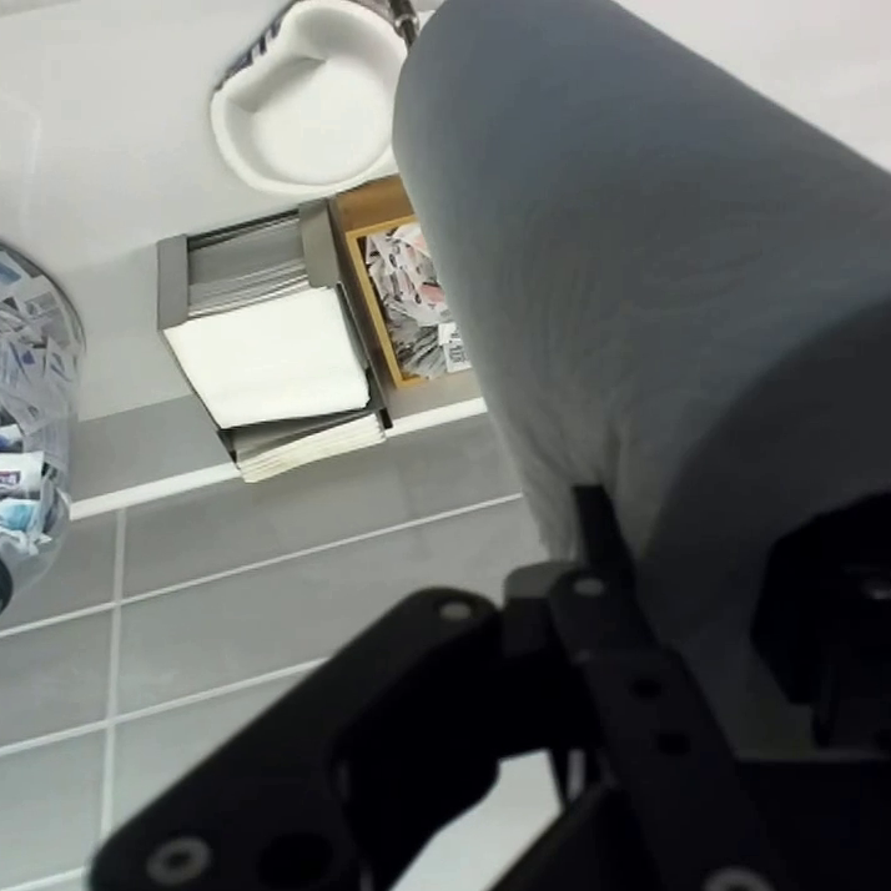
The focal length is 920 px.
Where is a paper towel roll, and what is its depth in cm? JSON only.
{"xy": [769, 347], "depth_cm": 12.3}
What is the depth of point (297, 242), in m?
0.71
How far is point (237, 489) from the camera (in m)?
0.80
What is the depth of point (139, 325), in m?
0.79
